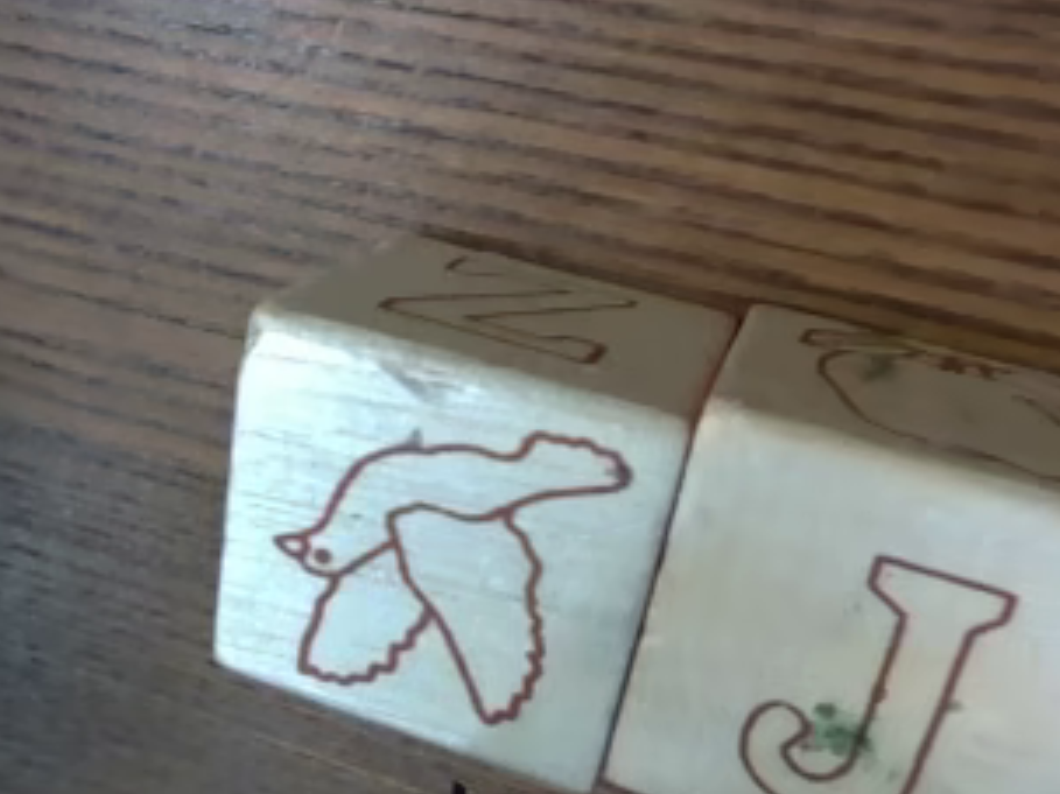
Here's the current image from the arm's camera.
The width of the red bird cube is 3 cm.
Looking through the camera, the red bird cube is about 8 cm away.
